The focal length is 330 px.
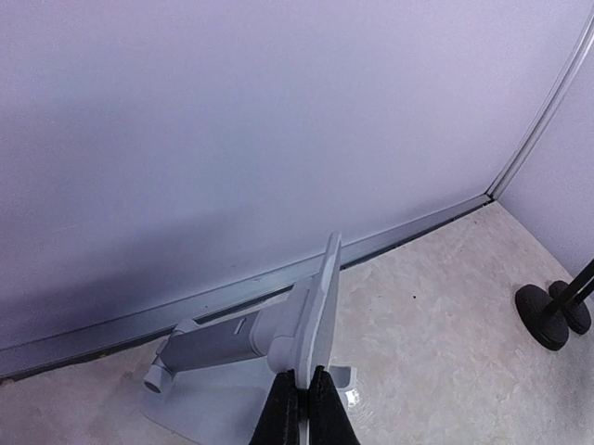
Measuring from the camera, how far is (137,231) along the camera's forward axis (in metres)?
0.179

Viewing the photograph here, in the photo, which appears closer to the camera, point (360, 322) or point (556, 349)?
point (360, 322)

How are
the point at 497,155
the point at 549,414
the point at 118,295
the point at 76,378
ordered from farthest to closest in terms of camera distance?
the point at 497,155, the point at 549,414, the point at 118,295, the point at 76,378

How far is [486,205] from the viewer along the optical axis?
60.4 centimetres

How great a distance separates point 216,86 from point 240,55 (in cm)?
1.9

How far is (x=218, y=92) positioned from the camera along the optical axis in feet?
0.493

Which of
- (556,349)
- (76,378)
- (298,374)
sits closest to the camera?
(298,374)

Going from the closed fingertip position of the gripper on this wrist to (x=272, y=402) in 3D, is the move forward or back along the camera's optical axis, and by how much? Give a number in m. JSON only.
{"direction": "back", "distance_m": 0.020}

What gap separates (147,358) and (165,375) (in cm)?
5.6

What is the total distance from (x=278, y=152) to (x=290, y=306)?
124 mm

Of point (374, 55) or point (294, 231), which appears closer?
point (374, 55)

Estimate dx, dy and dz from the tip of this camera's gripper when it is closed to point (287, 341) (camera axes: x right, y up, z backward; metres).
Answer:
(-0.004, 0.015, 0.000)

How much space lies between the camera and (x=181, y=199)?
7.27 inches

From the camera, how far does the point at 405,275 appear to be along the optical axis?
343 millimetres

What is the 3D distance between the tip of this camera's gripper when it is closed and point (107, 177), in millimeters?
130

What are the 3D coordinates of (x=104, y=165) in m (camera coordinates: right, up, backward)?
(-0.093, 0.028, -0.138)

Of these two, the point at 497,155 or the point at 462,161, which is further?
the point at 497,155

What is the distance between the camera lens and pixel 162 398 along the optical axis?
14.2cm

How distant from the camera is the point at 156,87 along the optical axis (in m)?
0.129

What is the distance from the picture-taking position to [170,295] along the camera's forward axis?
240 mm

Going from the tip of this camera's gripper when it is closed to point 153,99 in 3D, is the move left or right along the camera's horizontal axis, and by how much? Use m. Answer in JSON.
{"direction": "left", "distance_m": 0.067}

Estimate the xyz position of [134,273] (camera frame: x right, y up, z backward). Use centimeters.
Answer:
(-10.9, -3.3, -19.9)

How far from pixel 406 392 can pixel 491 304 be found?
8.07 inches

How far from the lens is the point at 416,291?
33.0cm

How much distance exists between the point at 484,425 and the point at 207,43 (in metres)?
0.347

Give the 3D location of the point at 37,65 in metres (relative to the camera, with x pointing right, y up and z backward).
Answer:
(-0.100, 0.061, -0.087)

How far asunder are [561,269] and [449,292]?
1.380 ft
